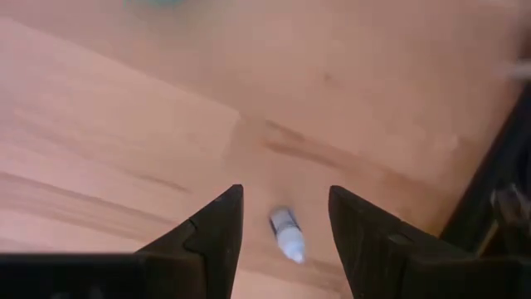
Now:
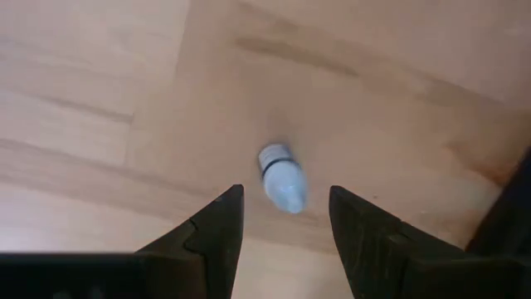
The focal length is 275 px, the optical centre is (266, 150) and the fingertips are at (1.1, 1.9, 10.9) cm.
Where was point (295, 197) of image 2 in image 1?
[299, 252]
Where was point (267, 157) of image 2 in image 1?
[277, 218]
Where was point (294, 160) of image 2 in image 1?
[295, 221]
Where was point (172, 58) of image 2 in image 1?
[222, 152]
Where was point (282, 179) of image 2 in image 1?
[290, 239]
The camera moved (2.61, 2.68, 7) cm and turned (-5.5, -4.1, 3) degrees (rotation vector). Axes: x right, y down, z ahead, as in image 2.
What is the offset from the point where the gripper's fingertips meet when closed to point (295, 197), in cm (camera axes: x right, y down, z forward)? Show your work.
Same point in image 1: (299, 252)
Lens distortion: small
Without the rotation = (299, 252) rotated by (5.5, 4.1, -3) degrees = (322, 222)
Parallax in x = 322 - 295 = 27 px
Pixels from centre = 322 - 266 = 56 px
Depth = (focal length * move right - pixels from centre * move ahead) / parallax = (275 * 2.61 - 56 * 7) / 27 = (717.75 - 392) / 27 = 325.75 / 27 = 12.1 cm
Right of the camera = (x - centre x) * depth / focal length = (295 - 266) * 12.1 / 275 = 1.3 cm
Down from the camera = (y - centre y) * depth / focal length = (197 - 150) * 12.1 / 275 = 2.1 cm
From the fingertips = (right, down, depth) - fingertips = (1.3, 2.1, 12.1) - (1.1, 1.9, 10.9) = (0.2, 0.2, 1.2) cm
Would closing now pinch that exact spot? maybe
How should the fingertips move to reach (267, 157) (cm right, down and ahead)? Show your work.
Same point in image 1: (277, 218)
Lens distortion: small
Without the rotation = (277, 218) rotated by (5.5, 4.1, -3) degrees = (299, 190)
Parallax in y = 190 - 157 = 33 px
Pixels from centre = 190 - 150 = 40 px
Depth = (focal length * move down - pixels from centre * move ahead) / parallax = (275 * 2.68 - 40 * 7) / 33 = (737 - 280) / 33 = 457 / 33 = 13.8 cm
Right of the camera = (x - centre x) * depth / focal length = (267 - 266) * 13.8 / 275 = 0.1 cm
Down from the camera = (y - centre y) * depth / focal length = (157 - 150) * 13.8 / 275 = 0.4 cm
From the fingertips = (right, down, depth) - fingertips = (0.1, 0.4, 13.8) - (1.1, 1.9, 10.9) = (-1.0, -1.5, 2.9) cm
Would closing now pinch that exact spot? no
